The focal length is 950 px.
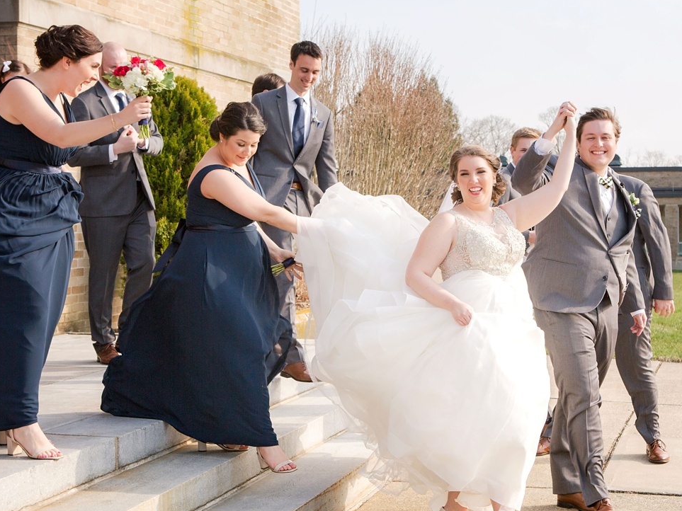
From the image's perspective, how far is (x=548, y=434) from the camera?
690cm

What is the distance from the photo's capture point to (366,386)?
15.4 ft

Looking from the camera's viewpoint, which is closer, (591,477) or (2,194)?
(2,194)

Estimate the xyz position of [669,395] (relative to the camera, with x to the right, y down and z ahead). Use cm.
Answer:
(317, 136, 901)

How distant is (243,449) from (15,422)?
128 cm

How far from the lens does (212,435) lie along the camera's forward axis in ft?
16.3

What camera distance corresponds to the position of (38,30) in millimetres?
9036

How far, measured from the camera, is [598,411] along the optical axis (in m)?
5.11

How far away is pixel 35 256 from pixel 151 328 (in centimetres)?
89

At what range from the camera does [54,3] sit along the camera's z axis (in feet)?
30.2

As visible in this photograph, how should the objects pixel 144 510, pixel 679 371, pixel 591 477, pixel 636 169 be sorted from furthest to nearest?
pixel 636 169 > pixel 679 371 > pixel 591 477 > pixel 144 510

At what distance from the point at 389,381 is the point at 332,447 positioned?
162 cm

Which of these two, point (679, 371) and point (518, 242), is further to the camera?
point (679, 371)

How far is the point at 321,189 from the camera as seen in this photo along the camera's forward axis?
7.23 metres

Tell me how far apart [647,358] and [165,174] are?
6356 millimetres

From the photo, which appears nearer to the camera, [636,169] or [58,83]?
[58,83]

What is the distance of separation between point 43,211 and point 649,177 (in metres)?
47.5

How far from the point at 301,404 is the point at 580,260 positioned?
2210 mm

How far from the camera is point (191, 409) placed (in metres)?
4.98

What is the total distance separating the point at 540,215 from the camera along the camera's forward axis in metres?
4.95

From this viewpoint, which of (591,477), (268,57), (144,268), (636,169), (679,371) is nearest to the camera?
(591,477)

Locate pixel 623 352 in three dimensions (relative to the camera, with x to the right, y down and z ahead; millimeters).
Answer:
(1891, 652, 6277)

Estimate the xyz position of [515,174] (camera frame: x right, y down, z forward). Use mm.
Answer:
(1036, -480, 5611)
